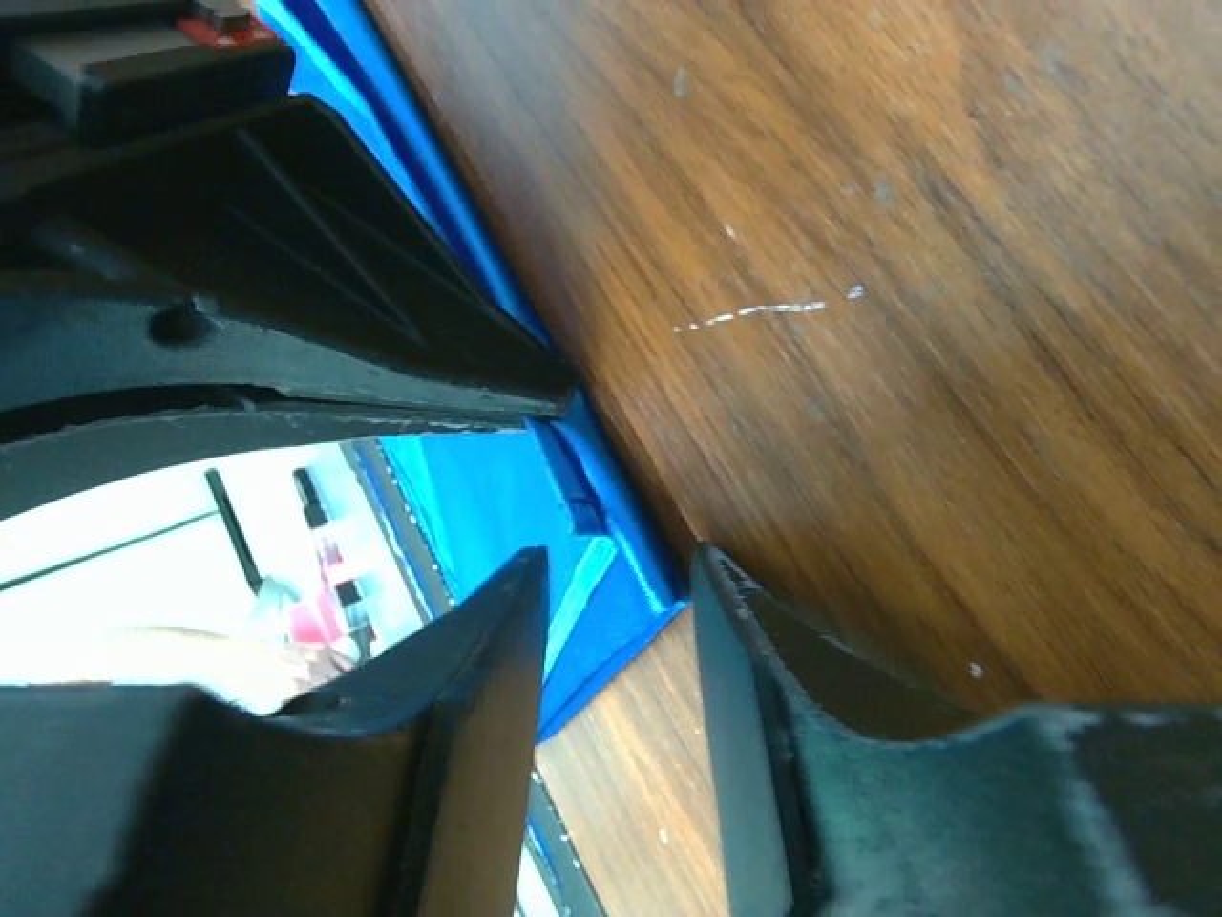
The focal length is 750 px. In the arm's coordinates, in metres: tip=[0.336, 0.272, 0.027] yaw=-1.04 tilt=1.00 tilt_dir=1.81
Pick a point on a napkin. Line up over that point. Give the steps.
Napkin: pixel (592, 526)
Spot straight below the gripper: (683, 531)
Offset right in the picture ≈ -0.015 m
Offset up in the picture ≈ -0.004 m
Picture right, in the arm's axes = (cos(yaw), sin(yaw)) = (cos(-1.04), sin(-1.04)) = (0.506, -0.862)
Picture up, in the arm's axes = (-sin(yaw), cos(yaw)) = (0.862, 0.506)
Move = offset right × picture right + offset up × picture up = -0.015 × (0.506, -0.862) + (-0.004) × (0.862, 0.506) = (-0.011, 0.011) m
New position = tip + move = (0.336, 0.272) + (-0.011, 0.011) = (0.325, 0.283) m
Length of the move = √((-0.011)² + 0.011²) = 0.016 m
Lined up already (within 0.02 m)? 0.016 < 0.02, so yes
